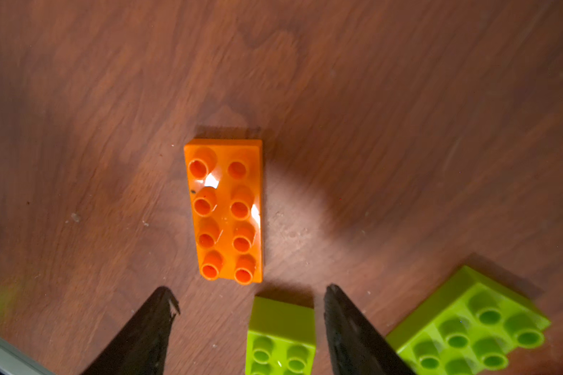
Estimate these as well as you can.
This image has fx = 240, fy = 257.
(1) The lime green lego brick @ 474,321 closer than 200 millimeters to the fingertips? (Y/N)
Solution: Y
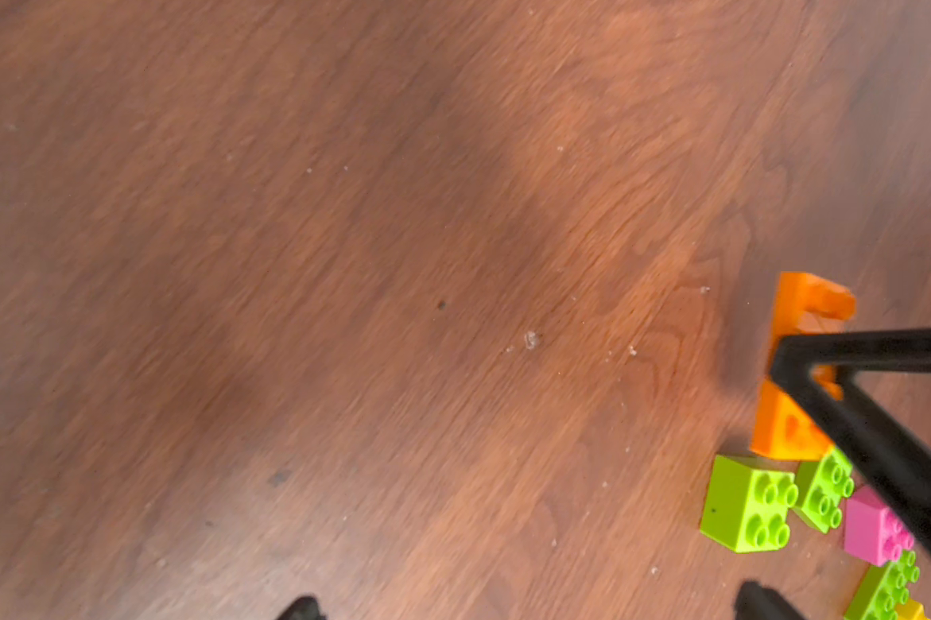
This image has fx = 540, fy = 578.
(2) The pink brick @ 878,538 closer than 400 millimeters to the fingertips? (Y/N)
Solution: Y
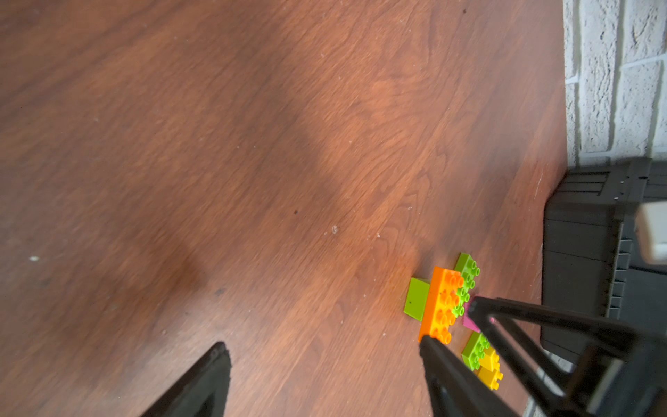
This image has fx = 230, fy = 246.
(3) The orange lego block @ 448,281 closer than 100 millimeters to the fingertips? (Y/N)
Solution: N
